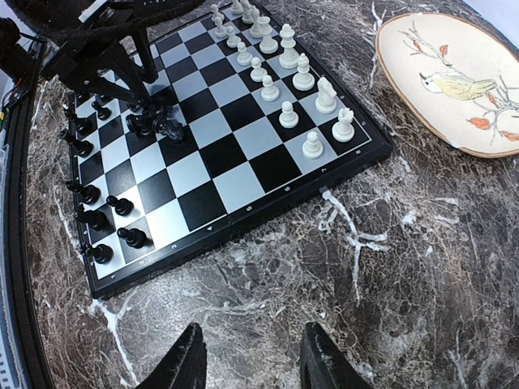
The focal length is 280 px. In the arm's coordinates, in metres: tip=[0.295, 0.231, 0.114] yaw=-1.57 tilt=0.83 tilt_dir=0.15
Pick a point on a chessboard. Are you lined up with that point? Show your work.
Chessboard: pixel (199, 192)
Going straight down, the gripper lands at: (277, 317)
Error right in the picture ≈ -0.057 m
Error up in the picture ≈ 0.096 m
Picture right, in the arm's axes = (cos(yaw), sin(yaw)) = (cos(-1.57), sin(-1.57)) = (0.001, -1.000)
Picture up, in the arm's axes = (-sin(yaw), cos(yaw)) = (1.000, 0.001)
Move = error right × picture right + error up × picture up = -0.057 × (0.001, -1.000) + 0.096 × (1.000, 0.001) = (0.096, 0.057) m
Target = tip + move = (0.295, 0.231) + (0.096, 0.057) = (0.391, 0.288) m
Distance to move = √(0.096² + 0.057²) = 0.112 m
Lined up (within 0.02 m)? 0.112 ≥ 0.02, so no
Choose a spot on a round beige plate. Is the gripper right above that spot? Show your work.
Round beige plate: pixel (451, 72)
Going straight down, the gripper lands at: (277, 317)
Error right in the picture ≈ 0.198 m
Error up in the picture ≈ 0.213 m
Picture right, in the arm's axes = (cos(yaw), sin(yaw)) = (cos(-1.57), sin(-1.57)) = (0.001, -1.000)
Picture up, in the arm's axes = (-sin(yaw), cos(yaw)) = (1.000, 0.001)
Move = error right × picture right + error up × picture up = 0.198 × (0.001, -1.000) + 0.213 × (1.000, 0.001) = (0.213, -0.198) m
Target = tip + move = (0.295, 0.231) + (0.213, -0.198) = (0.508, 0.033) m
Distance to move = √(0.213² + (-0.198)²) = 0.291 m
Lined up (within 0.02 m)? 0.291 ≥ 0.02, so no
